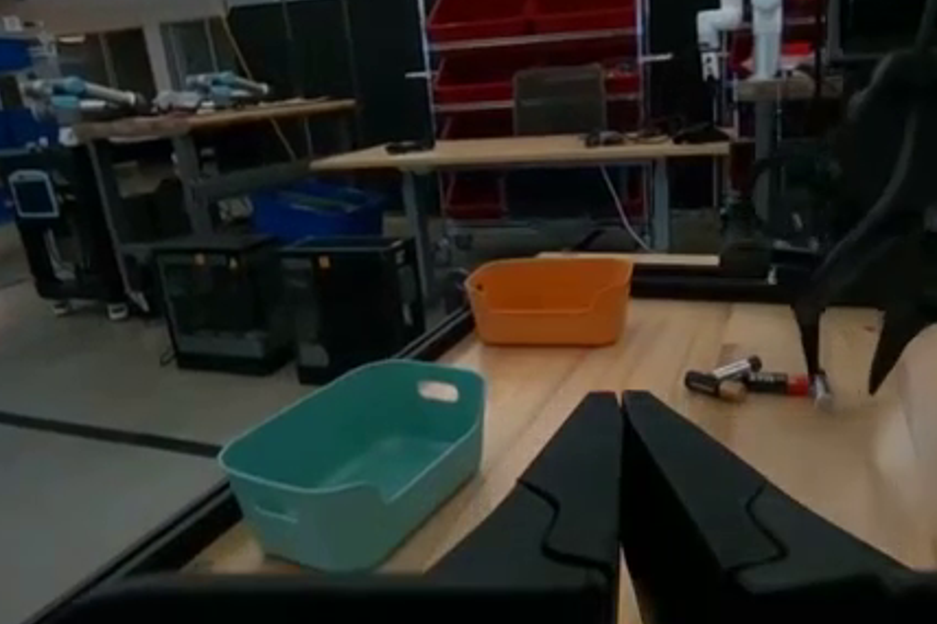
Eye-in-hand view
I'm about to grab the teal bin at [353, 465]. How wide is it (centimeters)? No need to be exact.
15 centimeters

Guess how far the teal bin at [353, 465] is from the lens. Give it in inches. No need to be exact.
19 inches

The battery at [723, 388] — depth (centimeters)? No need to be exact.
54 centimeters

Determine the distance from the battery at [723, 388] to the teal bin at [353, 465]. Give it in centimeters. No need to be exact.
28 centimeters

